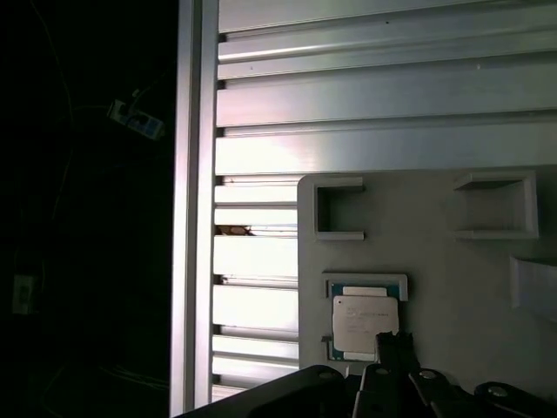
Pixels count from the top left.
Query: Between the point at (531,234) and the plate at (452,288), what's closest to the camera? Answer in a sentence.
Result: The point at (531,234) is in front.
Query: What is the distance between the camera and the cpu at (365,325)? Tell me briefly.
Result: Maybe 22.1 centimetres.
Query: closer to camera: the point at (137,78) or the point at (428,382)? Tell me briefly.
Result: Should be the point at (428,382).
Query: How far back is the point at (229,22) relative to the point at (514,117), as seen by the camera? Tell me briefly.
Result: Roughly 6.2 centimetres.
